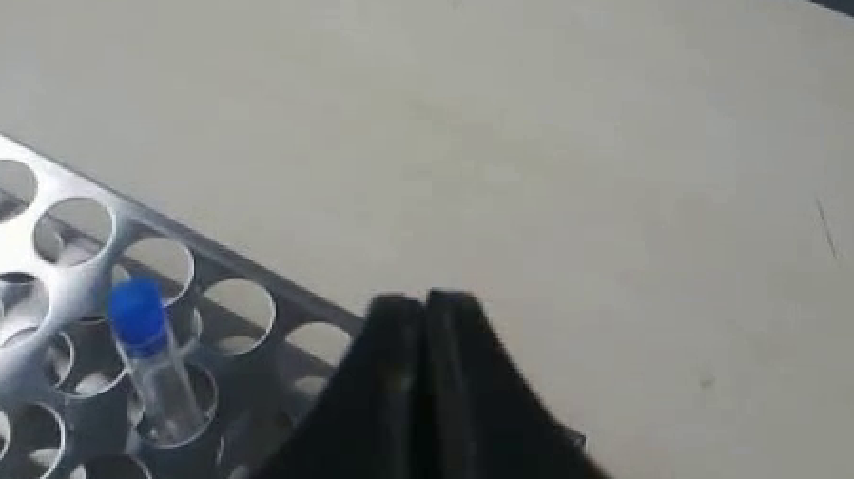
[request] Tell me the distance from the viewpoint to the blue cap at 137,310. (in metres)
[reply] 0.21 metres.
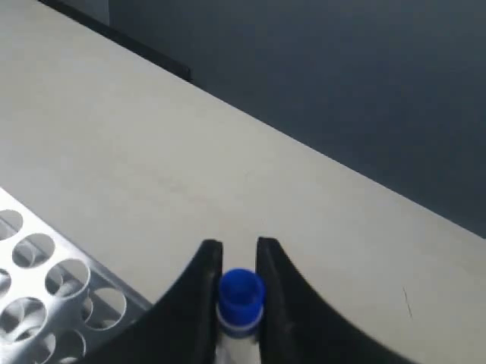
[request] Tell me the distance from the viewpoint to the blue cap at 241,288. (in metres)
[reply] 0.09 metres.
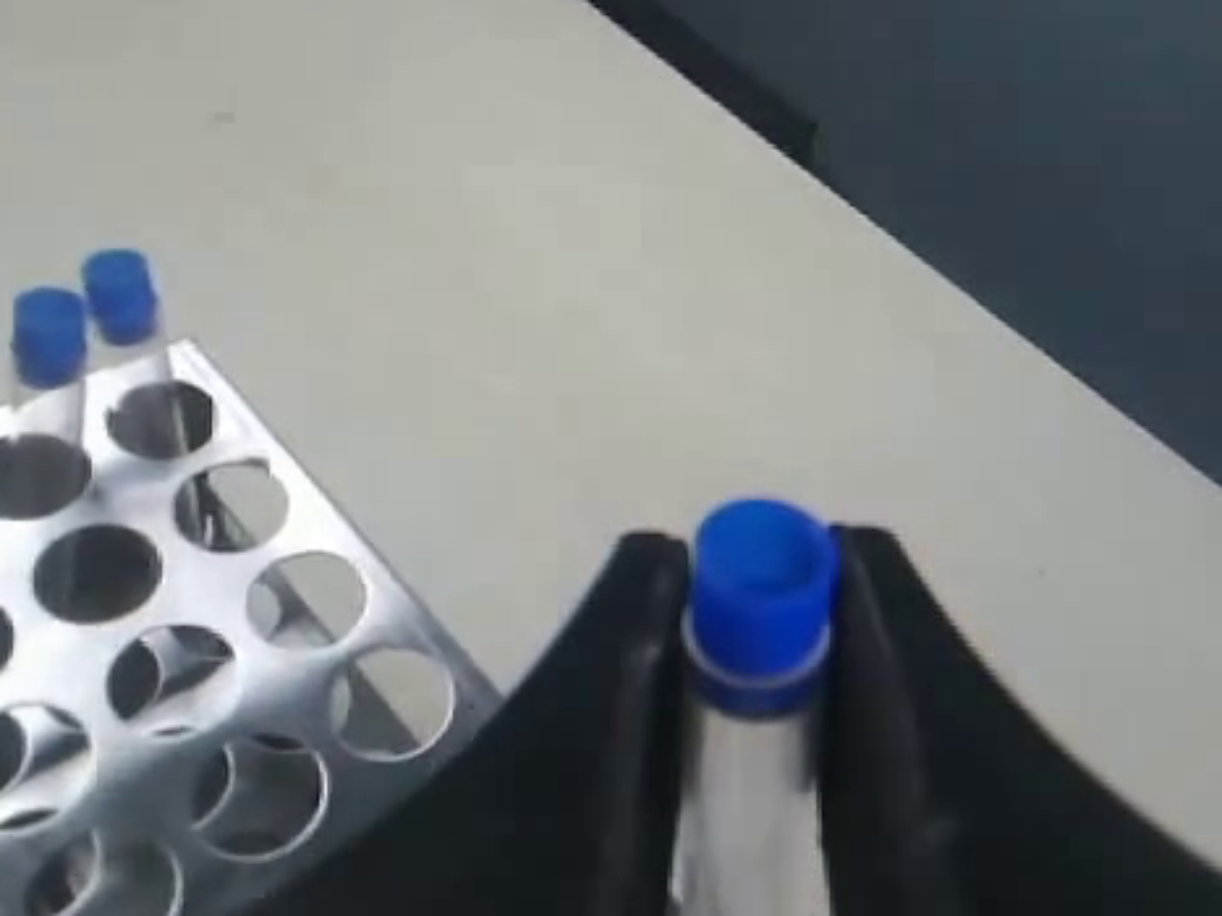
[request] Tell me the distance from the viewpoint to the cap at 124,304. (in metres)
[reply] 0.25 metres.
